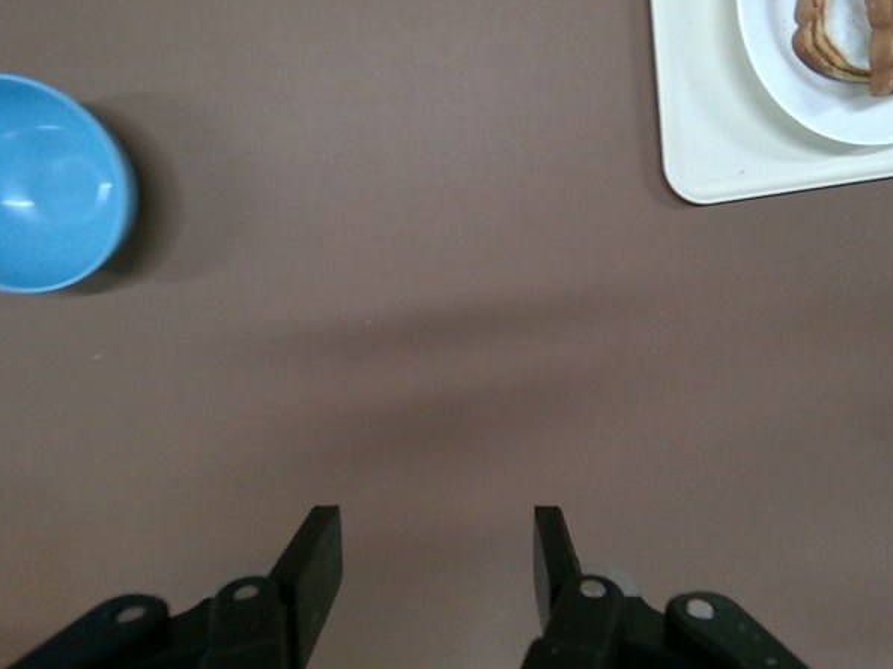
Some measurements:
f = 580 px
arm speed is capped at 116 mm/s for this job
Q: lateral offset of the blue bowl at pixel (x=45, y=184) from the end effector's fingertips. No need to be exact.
0.29 meters left.
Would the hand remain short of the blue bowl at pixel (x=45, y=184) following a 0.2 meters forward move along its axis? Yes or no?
Yes.
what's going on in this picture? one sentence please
a black two-fingered gripper is open over a plain brown surface, with a blue bowl at the left and a white plate of bread-like pieces on a white tray at the top right.
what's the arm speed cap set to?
116 mm/s
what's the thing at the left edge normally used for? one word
eating
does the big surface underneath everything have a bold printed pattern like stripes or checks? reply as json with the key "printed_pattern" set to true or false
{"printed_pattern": false}
